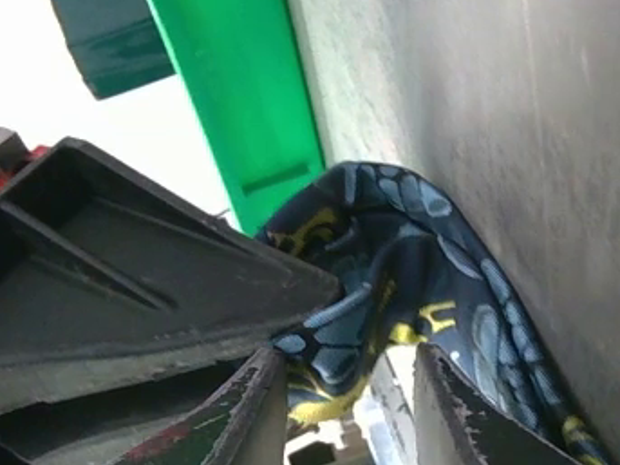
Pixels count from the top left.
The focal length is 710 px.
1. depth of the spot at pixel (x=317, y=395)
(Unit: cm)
14.9
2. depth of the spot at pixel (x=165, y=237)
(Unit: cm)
16.9
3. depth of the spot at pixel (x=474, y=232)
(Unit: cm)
15.6
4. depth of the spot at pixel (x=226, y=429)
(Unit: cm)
9.7
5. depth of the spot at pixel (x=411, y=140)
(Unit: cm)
18.9
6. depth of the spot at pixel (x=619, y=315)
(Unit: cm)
9.6
